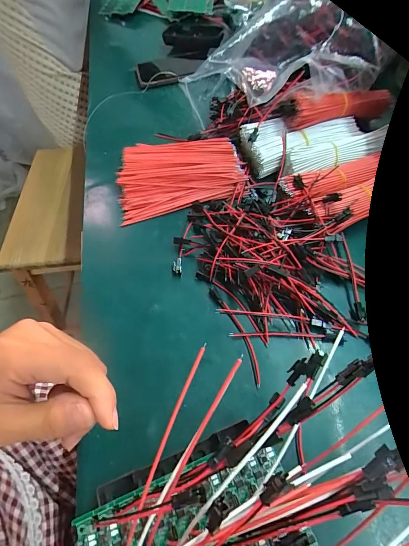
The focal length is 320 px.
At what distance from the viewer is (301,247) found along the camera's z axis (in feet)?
1.00

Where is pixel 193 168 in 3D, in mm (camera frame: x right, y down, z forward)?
(-13, -127, 388)

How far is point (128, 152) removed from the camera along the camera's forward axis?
1.377ft

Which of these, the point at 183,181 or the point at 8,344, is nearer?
the point at 8,344

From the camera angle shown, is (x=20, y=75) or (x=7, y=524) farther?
(x=20, y=75)

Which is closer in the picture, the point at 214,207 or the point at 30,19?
the point at 214,207

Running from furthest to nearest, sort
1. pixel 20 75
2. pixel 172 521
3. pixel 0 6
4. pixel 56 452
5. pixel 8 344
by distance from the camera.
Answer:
pixel 20 75, pixel 0 6, pixel 56 452, pixel 172 521, pixel 8 344

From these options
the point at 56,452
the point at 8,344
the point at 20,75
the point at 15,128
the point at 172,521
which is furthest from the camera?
the point at 15,128

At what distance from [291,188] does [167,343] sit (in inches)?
8.27

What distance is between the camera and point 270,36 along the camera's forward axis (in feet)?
1.36

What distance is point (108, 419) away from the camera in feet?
0.58

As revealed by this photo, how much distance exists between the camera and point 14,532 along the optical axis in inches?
10.42

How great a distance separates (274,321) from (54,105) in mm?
793

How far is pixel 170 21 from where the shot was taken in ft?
2.00

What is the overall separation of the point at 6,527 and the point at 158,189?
1.142 feet

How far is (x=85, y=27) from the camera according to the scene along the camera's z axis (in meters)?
0.69

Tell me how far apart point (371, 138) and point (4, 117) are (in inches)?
53.44

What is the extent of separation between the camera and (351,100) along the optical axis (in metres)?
0.39

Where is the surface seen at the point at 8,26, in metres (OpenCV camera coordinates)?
(-0.407, -0.512, 0.663)

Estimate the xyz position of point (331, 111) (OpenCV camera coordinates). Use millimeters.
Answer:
(153, -194, 383)

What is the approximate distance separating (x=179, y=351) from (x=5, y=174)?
140.9 cm

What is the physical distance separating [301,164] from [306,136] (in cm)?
4.7

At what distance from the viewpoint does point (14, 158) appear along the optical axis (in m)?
1.29
